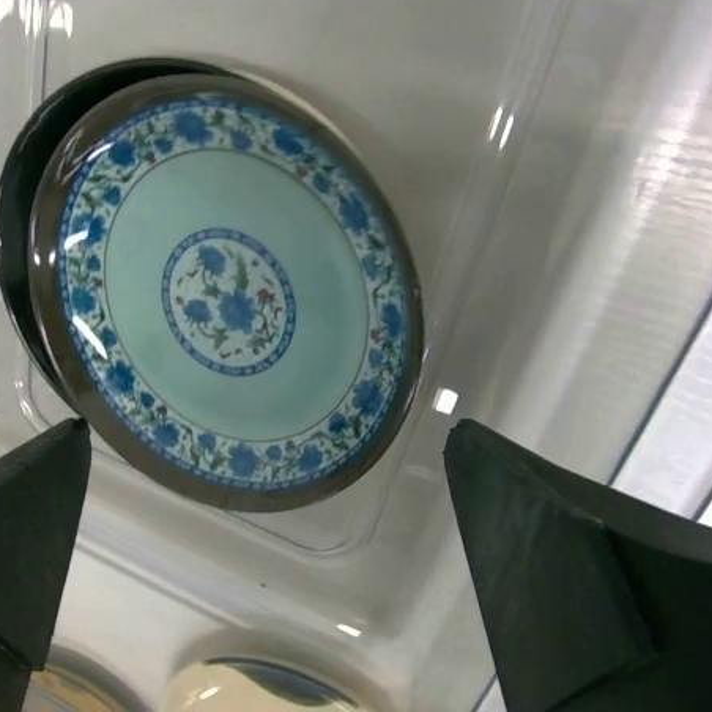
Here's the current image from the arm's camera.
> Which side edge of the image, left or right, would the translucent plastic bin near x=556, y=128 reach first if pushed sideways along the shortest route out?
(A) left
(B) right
B
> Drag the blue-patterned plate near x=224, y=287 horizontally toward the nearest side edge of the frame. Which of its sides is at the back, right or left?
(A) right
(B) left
A
